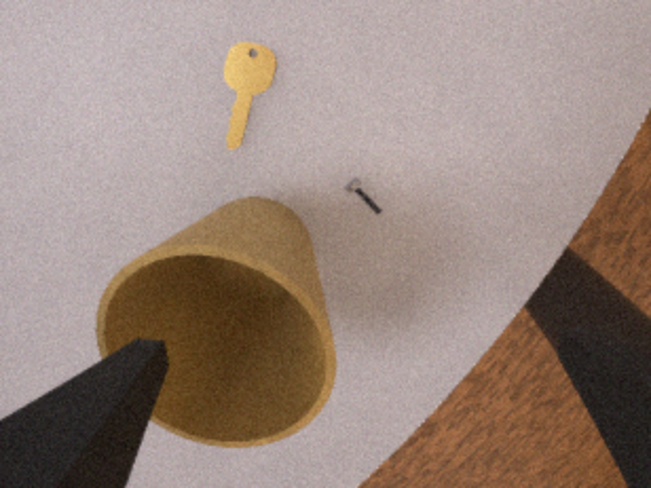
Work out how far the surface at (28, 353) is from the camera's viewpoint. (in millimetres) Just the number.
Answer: 261
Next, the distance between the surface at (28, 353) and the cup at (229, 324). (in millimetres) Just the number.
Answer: 152
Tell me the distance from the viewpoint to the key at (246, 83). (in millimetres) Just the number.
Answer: 198
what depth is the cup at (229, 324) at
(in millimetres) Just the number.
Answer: 214
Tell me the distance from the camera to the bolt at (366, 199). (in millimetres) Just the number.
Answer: 214
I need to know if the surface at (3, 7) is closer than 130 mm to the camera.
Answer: No.
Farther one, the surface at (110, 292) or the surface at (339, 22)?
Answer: surface at (339, 22)
